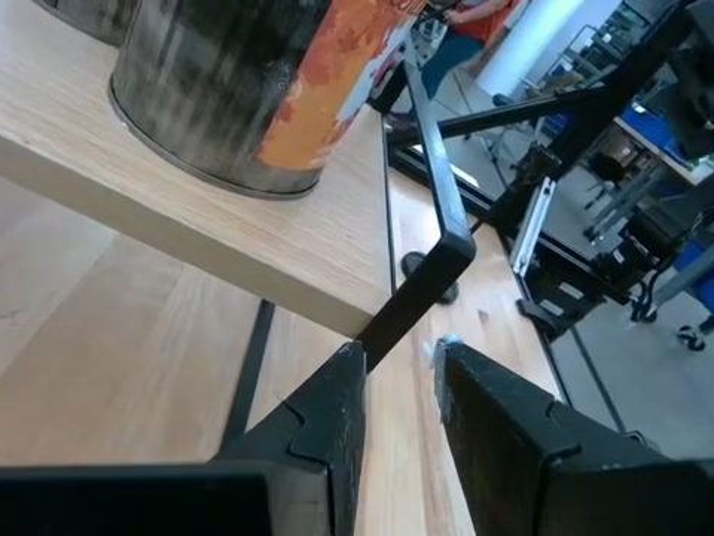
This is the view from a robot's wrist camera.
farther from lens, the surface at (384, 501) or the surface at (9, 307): the surface at (384, 501)
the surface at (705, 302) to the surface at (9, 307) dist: 4498 mm
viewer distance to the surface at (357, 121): 261 mm
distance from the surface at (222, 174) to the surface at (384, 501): 217 mm
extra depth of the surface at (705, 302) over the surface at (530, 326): 3144 mm
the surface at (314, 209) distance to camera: 164 mm
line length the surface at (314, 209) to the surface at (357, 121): 115 mm
